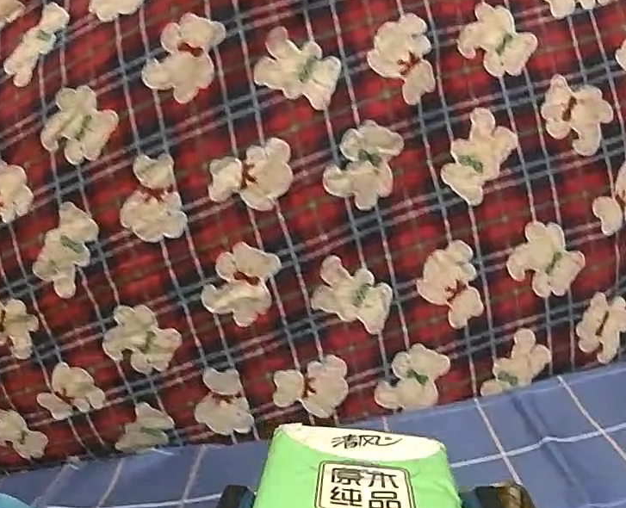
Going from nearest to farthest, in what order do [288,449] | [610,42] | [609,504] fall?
[288,449] → [609,504] → [610,42]

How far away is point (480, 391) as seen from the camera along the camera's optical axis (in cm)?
48.6

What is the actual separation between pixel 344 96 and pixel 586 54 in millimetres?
230

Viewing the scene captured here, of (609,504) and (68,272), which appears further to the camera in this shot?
(68,272)

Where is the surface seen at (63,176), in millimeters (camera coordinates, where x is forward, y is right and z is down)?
(439, -224, -78)

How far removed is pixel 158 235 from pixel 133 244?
24 millimetres

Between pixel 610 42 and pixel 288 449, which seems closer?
pixel 288 449

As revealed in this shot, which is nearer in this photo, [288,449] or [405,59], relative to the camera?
[288,449]

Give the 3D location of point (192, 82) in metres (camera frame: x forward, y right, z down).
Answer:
(0.429, -0.103, -0.149)

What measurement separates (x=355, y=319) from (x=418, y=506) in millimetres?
378

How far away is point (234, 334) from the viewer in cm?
47.5

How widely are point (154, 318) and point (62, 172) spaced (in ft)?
0.527

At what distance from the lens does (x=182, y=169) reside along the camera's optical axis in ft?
1.460

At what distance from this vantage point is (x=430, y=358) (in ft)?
1.590

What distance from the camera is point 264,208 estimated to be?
0.454m

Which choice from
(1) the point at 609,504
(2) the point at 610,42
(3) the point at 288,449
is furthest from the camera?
(2) the point at 610,42

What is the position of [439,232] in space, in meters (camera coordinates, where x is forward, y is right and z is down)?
(0.466, 0.112, -0.021)

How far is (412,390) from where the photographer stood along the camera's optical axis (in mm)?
490

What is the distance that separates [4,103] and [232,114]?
0.745ft

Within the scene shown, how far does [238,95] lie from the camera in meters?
0.437

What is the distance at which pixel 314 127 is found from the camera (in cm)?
44.4

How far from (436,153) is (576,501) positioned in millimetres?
307

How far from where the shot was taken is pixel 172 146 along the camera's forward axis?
0.440m
